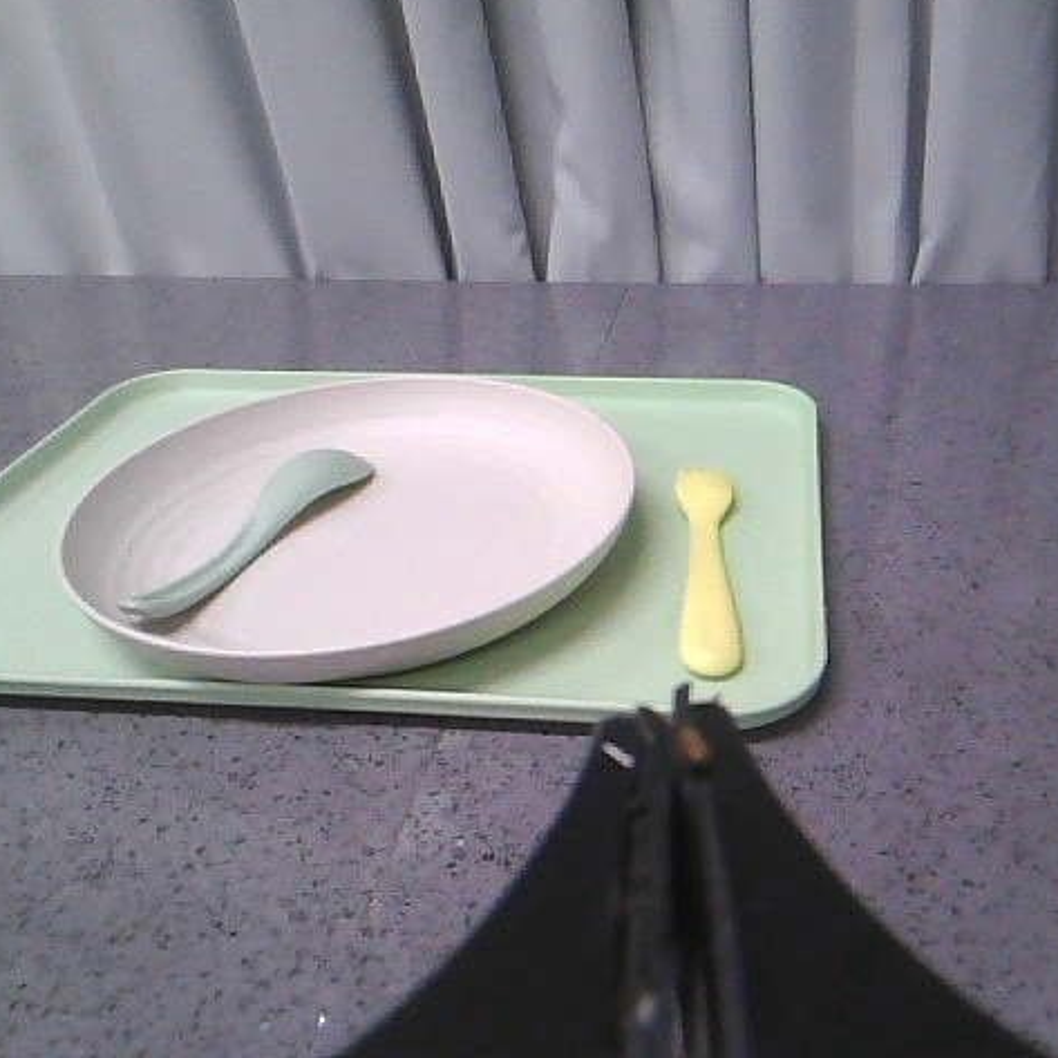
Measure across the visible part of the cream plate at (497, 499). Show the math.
True size: about 21.6 cm
Edge pixels: (61, 565), (631, 494)
Apparent size = sqrt((631 - 61)^2 + (565 - 494)^2) = 574 px
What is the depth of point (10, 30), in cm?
74.4
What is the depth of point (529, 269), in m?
0.798
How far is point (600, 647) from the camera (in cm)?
40.2
